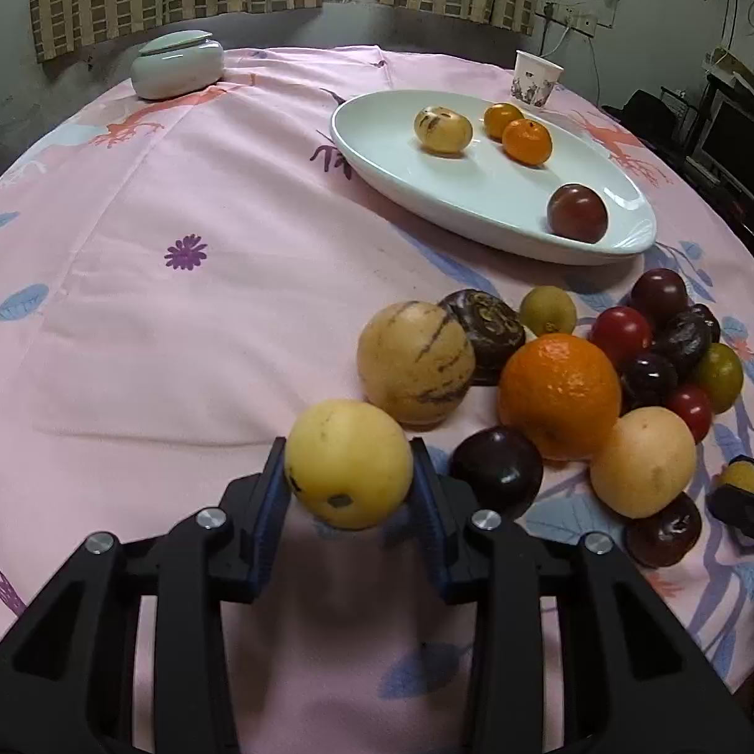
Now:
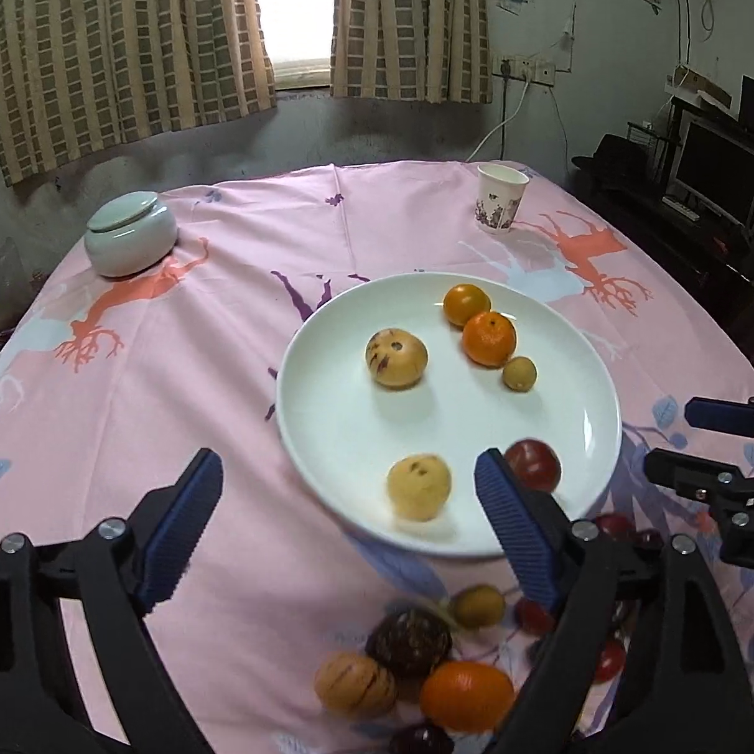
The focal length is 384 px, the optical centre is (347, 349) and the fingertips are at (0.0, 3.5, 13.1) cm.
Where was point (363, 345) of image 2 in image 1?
[411, 118]
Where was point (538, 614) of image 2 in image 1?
[619, 314]
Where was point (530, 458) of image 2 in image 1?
[579, 193]
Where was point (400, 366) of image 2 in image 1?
[449, 129]
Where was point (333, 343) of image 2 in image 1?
[383, 113]
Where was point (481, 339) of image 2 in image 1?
[519, 137]
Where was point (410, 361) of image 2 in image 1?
[459, 127]
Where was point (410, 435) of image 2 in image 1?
[457, 182]
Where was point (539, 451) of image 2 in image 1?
[586, 192]
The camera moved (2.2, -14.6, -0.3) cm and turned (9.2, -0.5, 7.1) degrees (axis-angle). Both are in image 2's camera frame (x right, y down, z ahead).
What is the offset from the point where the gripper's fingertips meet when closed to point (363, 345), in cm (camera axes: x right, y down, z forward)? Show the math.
Same point in image 1: (411, 118)
Lens distortion: too large to triangulate
Depth by eye ≈ 32.0 cm
Right of the camera = (x - centre x) × depth / focal length = (363 - 347) × 32.0 / 384 = 1.3 cm
Down from the camera = (y - centre y) × depth / focal length = (345 - 349) × 32.0 / 384 = -0.3 cm
From the fingertips = (right, down, depth) - fingertips = (1.3, -0.3, 32.0) - (0.0, 3.5, 13.1) = (1.3, -3.8, 18.9) cm
Is that point where the fingertips would close? no
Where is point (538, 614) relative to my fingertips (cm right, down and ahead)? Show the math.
Same point in image 1: (619, 314)
Lens distortion: too large to triangulate
Depth by eye ≈ 14.9 cm
Right of the camera ≈ 10.2 cm
Down from the camera ≈ 14.2 cm
From the fingertips = (right, down, depth) - fingertips = (10.2, 14.2, 14.9) - (0.0, 3.5, 13.1) = (10.2, 10.7, 1.8) cm
Is that point where the fingertips would close? no
